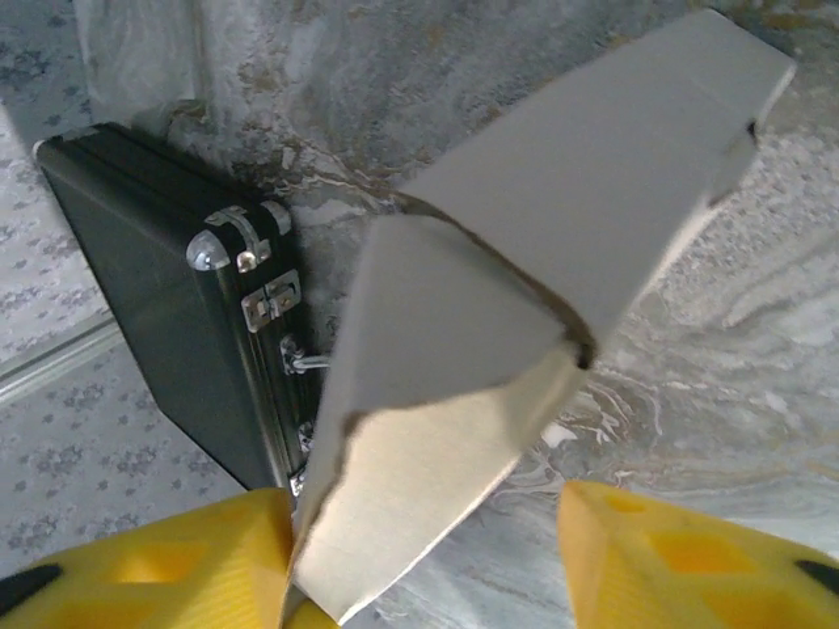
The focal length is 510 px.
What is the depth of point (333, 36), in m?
0.22
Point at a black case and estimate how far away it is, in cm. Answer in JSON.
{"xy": [159, 316], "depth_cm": 35.7}
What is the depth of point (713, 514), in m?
0.22
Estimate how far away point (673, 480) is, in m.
0.23
